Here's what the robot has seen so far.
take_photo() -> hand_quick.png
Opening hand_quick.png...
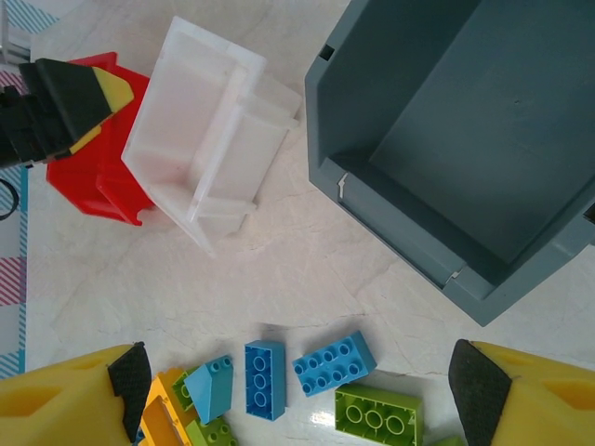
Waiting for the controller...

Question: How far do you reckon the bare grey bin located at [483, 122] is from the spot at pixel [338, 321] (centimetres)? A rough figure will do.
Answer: 19

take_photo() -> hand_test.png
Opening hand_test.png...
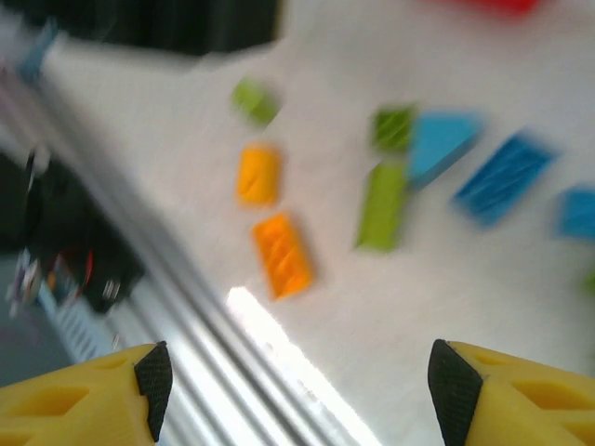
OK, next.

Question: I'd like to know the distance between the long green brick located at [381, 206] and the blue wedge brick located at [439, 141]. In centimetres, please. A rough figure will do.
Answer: 6

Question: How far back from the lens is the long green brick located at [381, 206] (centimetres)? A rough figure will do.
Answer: 26

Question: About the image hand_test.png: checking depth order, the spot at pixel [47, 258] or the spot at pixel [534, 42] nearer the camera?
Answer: spot at pixel [534, 42]

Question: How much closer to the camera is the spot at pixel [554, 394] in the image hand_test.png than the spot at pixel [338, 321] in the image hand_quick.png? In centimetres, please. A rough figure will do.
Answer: 24

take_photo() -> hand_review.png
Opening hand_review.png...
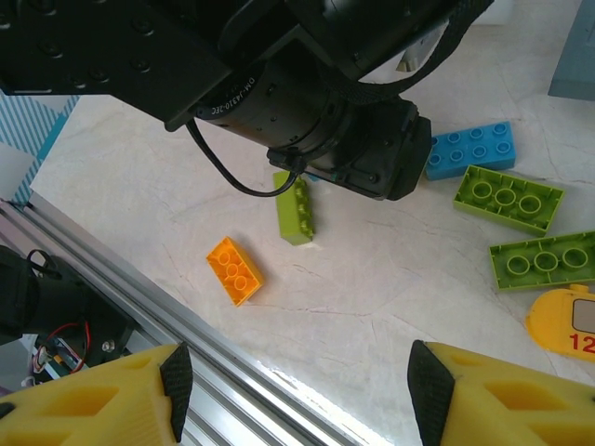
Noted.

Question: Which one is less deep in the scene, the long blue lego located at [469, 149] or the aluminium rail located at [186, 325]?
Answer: long blue lego

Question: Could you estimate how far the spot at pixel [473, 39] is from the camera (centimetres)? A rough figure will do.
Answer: 33

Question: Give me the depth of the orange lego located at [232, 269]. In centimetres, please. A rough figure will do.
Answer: 35

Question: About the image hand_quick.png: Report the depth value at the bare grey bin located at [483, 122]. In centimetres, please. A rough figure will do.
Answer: 25

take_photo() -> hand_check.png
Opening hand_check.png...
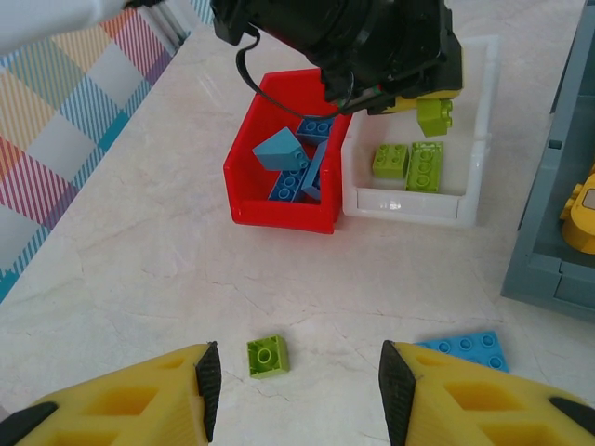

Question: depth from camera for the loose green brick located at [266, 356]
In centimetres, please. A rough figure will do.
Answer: 34

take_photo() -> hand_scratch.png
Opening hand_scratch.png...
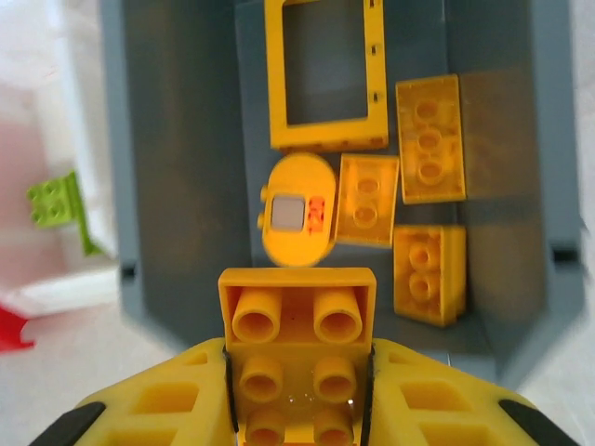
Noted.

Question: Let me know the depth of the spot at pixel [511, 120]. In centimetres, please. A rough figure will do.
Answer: 13

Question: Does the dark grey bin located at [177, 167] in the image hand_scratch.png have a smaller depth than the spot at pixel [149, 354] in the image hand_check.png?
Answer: Yep.

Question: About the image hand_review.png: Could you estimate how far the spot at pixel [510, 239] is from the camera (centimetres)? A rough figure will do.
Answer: 27

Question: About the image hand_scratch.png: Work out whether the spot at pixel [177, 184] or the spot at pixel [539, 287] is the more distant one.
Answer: spot at pixel [177, 184]

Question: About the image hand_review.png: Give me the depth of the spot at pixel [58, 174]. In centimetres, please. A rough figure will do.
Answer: 56

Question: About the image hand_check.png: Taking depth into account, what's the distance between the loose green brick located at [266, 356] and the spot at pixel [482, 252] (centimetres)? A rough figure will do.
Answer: 22

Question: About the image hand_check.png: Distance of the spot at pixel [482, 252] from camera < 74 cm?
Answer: Yep.

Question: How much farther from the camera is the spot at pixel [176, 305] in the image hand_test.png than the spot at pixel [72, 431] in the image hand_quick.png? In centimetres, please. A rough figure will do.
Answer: 27

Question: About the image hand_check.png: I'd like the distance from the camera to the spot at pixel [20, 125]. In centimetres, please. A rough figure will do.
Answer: 57

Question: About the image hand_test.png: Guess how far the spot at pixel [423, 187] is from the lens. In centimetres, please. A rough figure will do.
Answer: 28

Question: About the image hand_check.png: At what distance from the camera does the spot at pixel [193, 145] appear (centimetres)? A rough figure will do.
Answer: 55

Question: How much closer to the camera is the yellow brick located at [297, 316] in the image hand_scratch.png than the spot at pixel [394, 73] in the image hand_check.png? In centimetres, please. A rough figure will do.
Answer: 16

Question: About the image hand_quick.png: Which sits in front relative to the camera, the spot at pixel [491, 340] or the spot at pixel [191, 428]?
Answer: spot at pixel [491, 340]

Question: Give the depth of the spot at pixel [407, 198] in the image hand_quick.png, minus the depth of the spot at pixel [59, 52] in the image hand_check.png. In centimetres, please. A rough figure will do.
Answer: -33

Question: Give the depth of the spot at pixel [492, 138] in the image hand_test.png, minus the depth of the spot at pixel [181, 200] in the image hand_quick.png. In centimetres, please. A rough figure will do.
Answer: -8

